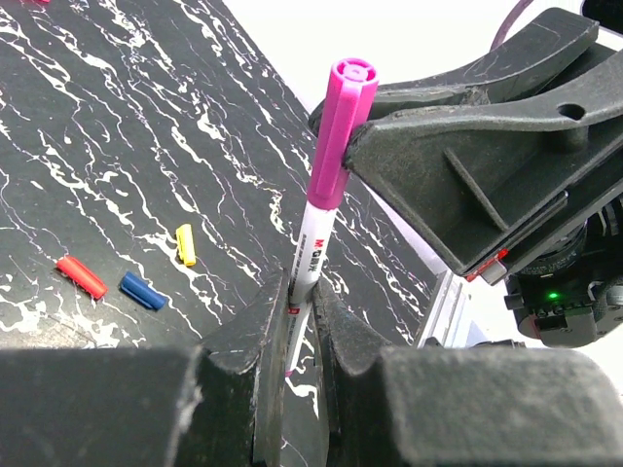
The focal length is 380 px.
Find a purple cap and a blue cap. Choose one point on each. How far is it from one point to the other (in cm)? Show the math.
Purple cap: pixel (353, 82), depth ≈ 9.0 cm
Blue cap: pixel (132, 286), depth ≈ 32.3 cm
Gap in the image plane ≈ 17.6 cm
Depth gap = 32.3 - 9.0 = 23.3 cm
Distance = √(gap in the image plane² + depth gap²) = √(17.6² + 23.3²) = 29.2 cm
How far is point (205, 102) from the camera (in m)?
0.506
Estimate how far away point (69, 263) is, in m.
0.298
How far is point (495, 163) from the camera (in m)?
0.133
